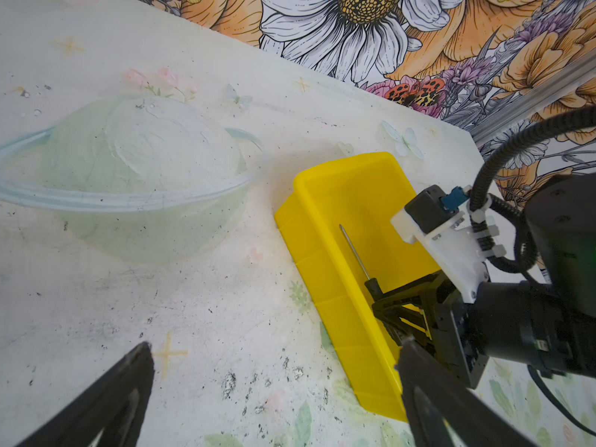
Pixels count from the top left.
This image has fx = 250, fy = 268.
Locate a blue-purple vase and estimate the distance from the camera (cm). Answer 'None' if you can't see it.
None
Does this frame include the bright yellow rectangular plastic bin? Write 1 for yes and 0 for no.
1
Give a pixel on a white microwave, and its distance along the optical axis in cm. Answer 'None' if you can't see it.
None
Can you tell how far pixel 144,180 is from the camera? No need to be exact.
25 centimeters
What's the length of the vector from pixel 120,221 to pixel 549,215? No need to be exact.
31 centimeters
